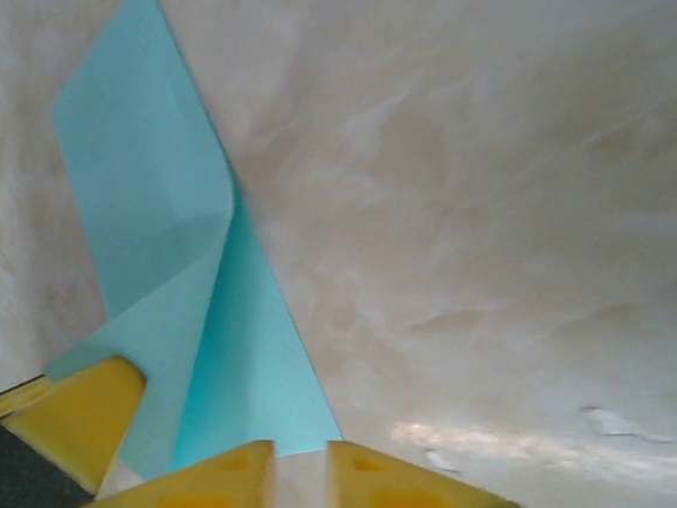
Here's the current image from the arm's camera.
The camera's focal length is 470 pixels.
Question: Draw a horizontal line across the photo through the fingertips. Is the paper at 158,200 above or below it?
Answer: above

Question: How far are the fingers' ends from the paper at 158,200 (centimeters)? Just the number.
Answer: 15.0

